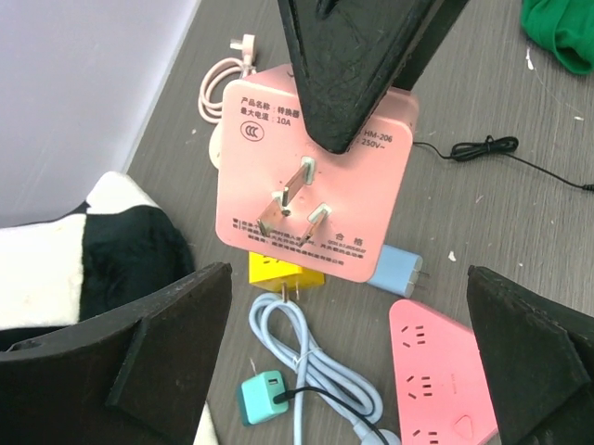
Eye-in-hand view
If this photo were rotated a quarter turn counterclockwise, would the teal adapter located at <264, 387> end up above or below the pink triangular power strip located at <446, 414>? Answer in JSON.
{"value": "below"}
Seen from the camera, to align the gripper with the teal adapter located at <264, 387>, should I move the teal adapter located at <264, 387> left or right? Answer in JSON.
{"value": "right"}
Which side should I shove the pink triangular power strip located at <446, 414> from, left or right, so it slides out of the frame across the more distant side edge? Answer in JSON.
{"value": "right"}
